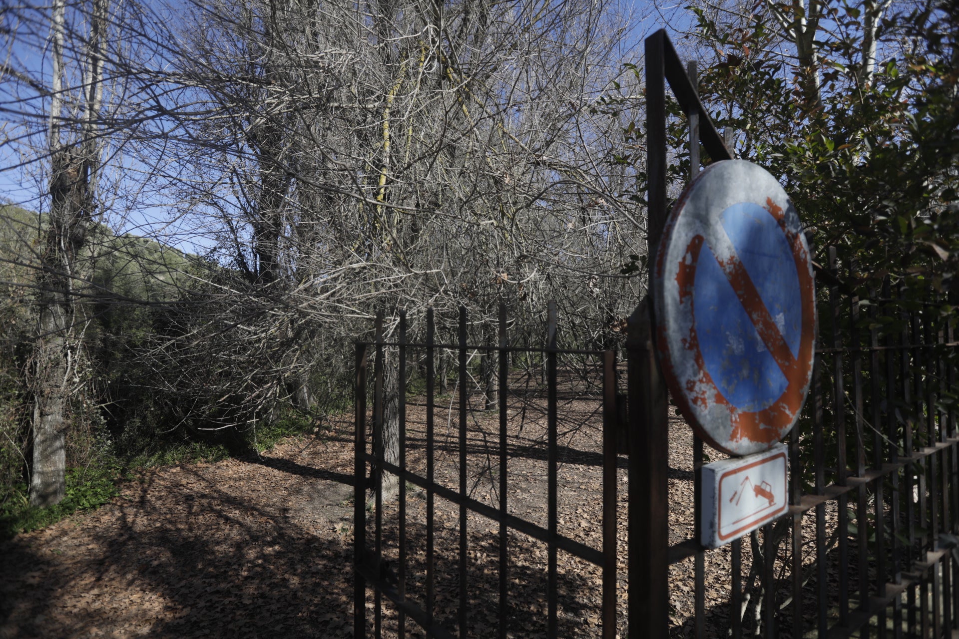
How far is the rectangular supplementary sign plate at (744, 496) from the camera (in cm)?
132.8
